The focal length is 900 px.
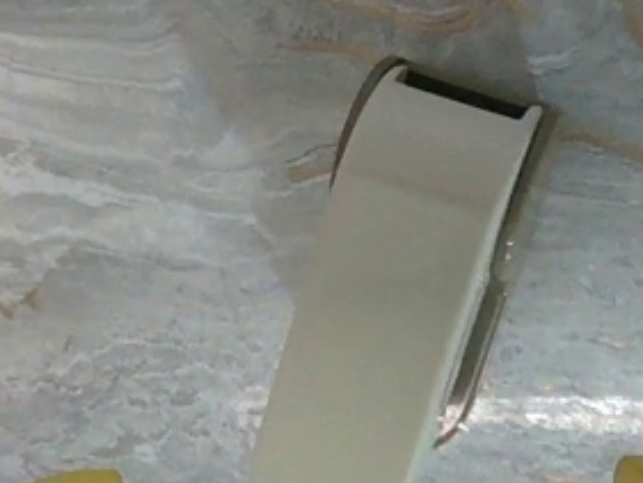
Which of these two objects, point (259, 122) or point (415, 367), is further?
point (259, 122)

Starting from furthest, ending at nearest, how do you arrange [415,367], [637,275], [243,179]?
[243,179], [637,275], [415,367]

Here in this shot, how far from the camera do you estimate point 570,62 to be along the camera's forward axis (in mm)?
132

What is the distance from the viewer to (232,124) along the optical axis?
0.514ft

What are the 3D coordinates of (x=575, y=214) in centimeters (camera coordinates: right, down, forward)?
(4.0, -0.4, 13.9)

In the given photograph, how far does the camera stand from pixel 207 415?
0.581 feet

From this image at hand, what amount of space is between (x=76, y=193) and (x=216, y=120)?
0.114 feet

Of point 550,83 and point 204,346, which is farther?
point 204,346

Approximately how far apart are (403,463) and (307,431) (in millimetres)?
13

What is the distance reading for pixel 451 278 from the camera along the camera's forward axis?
112mm

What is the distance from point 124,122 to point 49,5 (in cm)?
2.6

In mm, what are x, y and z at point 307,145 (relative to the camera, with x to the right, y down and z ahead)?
(-2, -17, 152)

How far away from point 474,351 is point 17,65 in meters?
0.101

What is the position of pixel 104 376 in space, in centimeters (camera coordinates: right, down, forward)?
(-4.3, 2.7, 18.4)

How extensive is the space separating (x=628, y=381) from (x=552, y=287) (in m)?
0.019

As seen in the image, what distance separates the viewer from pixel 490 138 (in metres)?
0.113

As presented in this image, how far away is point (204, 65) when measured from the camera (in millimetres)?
155

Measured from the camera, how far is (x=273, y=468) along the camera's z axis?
0.405 feet

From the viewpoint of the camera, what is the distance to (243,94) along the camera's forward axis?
15.4 cm

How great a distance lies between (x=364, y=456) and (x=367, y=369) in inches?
0.46

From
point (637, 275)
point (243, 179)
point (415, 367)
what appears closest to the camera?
point (415, 367)

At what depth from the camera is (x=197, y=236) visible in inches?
6.54

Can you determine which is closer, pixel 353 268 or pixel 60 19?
pixel 353 268
